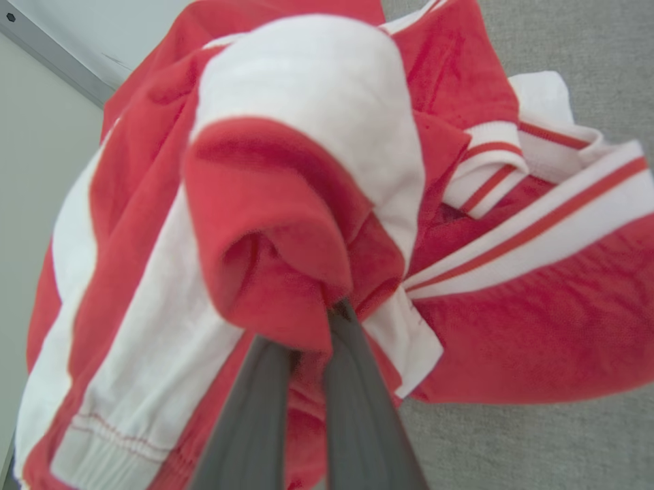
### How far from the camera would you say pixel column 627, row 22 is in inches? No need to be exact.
5 inches.

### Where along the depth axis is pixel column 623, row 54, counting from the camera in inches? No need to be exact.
5 inches.

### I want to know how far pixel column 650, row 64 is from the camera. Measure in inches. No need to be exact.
5 inches.

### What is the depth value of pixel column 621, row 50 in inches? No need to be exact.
5 inches.

